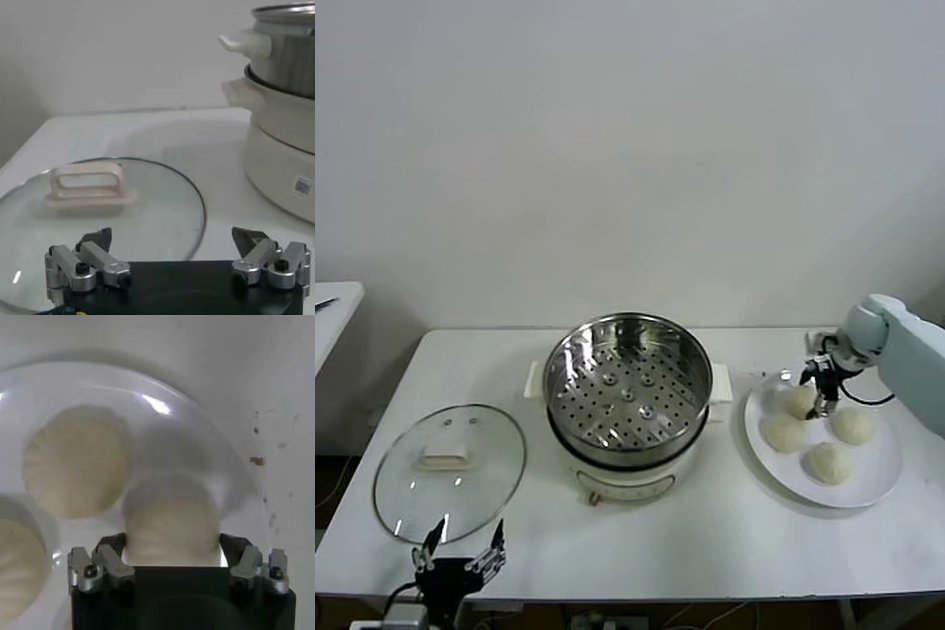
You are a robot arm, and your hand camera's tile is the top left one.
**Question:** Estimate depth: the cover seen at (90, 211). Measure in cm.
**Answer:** 38.9 centimetres

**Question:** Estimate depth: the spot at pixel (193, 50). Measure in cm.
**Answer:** 65.0 centimetres

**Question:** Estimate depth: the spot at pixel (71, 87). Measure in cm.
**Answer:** 69.6 centimetres

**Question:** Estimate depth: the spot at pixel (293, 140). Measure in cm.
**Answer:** 31.6 centimetres

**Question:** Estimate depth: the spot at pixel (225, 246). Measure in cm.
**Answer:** 32.7 centimetres

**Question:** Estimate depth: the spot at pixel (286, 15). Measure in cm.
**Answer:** 27.7 centimetres

